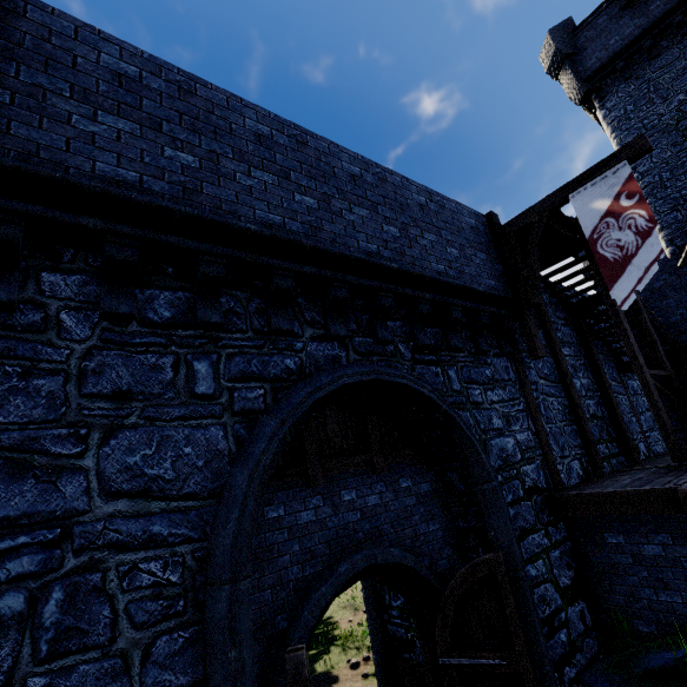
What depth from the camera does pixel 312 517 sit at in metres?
5.71

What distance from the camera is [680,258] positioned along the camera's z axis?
560 inches

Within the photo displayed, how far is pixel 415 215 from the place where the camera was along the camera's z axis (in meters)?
7.92

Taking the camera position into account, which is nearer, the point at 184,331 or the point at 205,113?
the point at 184,331

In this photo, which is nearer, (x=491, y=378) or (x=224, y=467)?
(x=224, y=467)

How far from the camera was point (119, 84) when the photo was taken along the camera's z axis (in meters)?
4.74

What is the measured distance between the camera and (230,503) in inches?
158

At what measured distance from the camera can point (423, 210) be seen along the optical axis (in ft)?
26.9

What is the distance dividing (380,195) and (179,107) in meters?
3.68

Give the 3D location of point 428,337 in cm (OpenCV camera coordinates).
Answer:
(161, -11, 720)

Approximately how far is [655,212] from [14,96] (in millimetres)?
20173

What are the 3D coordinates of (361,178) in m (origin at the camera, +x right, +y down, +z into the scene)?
(0.33, -3.11, 7.20)

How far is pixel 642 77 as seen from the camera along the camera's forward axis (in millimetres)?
16321

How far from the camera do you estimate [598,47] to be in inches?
686

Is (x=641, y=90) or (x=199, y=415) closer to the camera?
(x=199, y=415)

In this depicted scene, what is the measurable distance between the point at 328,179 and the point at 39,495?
5834 millimetres

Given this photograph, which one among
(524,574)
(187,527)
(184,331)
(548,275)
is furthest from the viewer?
(548,275)

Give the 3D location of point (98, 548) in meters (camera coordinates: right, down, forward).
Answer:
(-2.23, 1.87, 3.37)

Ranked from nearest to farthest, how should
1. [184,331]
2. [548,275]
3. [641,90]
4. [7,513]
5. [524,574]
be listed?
[7,513]
[184,331]
[524,574]
[548,275]
[641,90]

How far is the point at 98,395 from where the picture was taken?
380 centimetres

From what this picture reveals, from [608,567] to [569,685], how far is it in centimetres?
224

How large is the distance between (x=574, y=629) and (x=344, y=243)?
8.21 m

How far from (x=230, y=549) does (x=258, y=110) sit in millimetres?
6307
